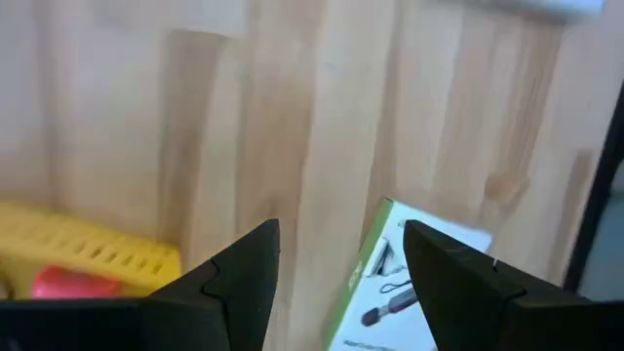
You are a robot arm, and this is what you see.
Q1. How far must I translate sideways so my jaws align with the yellow bin at x=88, y=259 in cm? Use a full sentence.
A1. To line the gripper up with the yellow bin at x=88, y=259, it needs to move 14.3cm to the left.

Q2. Along the line the hand is pointing, how far ahead of the fingertips does the yellow bin at x=88, y=259 lie in cm? Use a full sentence.
A2. The approach-axis offset between the TCP and the yellow bin at x=88, y=259 is 5.8cm.

Q3. Is the yellow bin at x=88, y=259 higher or lower than the gripper's aim point in the wrist camera, and by what distance in cm? Use a full sentence.
A3. The gripper's vertical error to the yellow bin at x=88, y=259, expressed in its own frame, is 5.2cm down.

